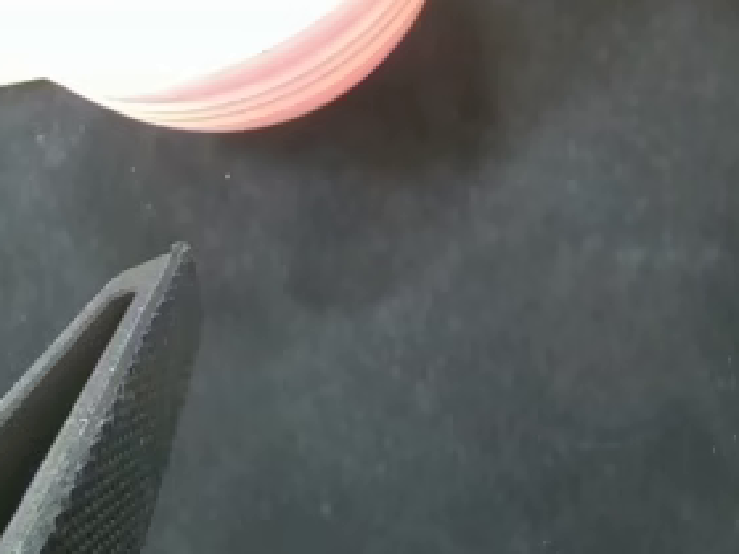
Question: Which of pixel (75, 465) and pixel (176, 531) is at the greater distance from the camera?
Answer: pixel (176, 531)

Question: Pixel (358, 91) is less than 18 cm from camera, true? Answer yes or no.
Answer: No

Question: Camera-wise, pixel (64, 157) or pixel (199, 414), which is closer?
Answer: pixel (199, 414)

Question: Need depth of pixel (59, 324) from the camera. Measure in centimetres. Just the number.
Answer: 29.3

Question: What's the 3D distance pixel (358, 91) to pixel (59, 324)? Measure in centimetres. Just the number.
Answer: 12.5

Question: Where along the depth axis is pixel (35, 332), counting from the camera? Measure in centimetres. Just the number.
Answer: 29.4

